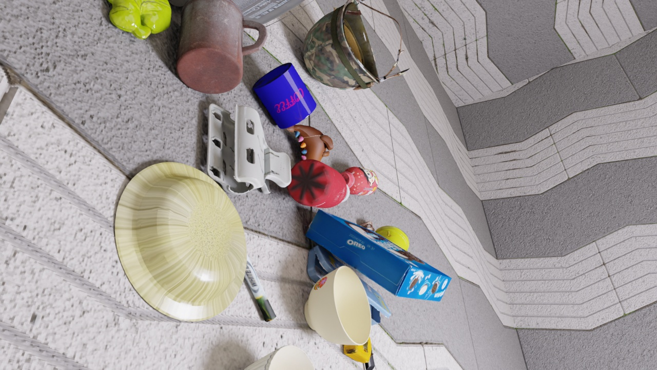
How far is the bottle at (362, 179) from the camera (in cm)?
101.5
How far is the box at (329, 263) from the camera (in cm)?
82.9
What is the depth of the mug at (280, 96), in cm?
83.3
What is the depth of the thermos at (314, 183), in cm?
83.2
